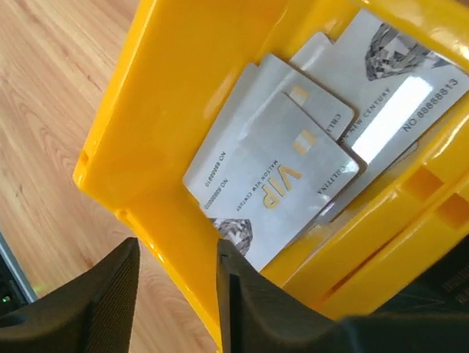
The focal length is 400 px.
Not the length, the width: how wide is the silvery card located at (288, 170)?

5.5 cm

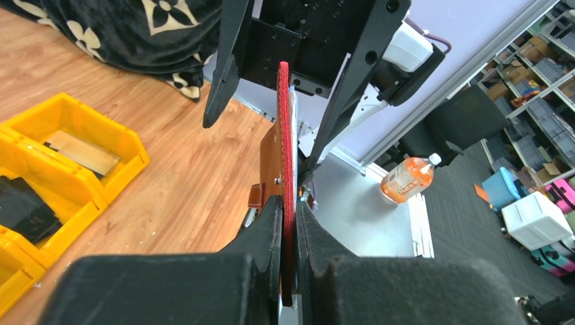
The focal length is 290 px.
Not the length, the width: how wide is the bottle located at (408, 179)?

10.6 cm

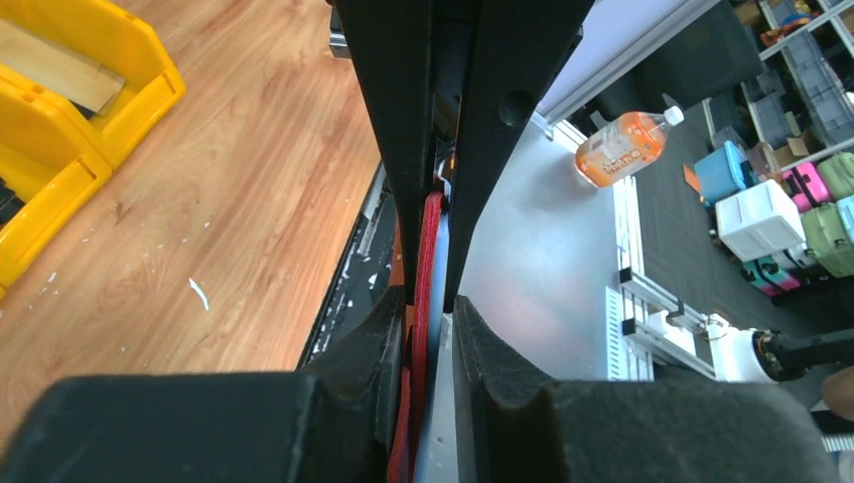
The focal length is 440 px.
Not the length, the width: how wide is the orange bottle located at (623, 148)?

10.5 cm

